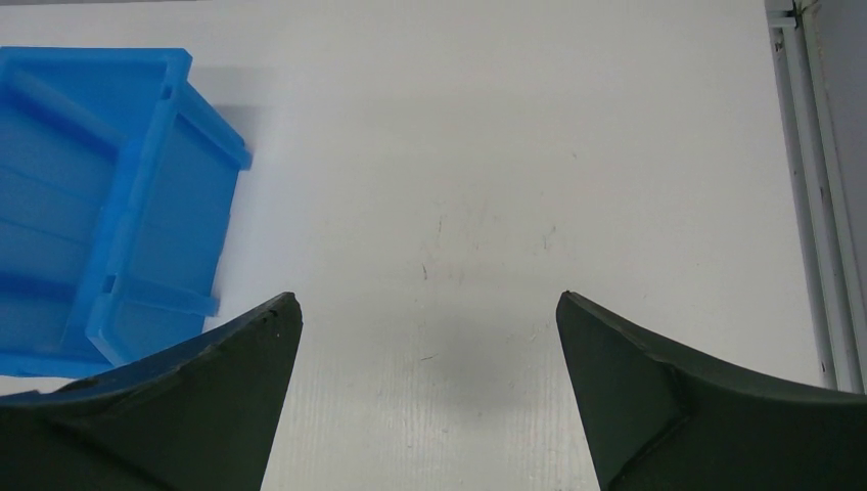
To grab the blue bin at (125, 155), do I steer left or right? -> My answer: left.
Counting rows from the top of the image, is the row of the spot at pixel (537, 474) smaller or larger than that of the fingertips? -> The row number is larger for the spot at pixel (537, 474).
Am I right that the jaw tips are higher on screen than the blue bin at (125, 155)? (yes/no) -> No.
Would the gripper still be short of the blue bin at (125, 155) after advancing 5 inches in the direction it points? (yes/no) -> yes
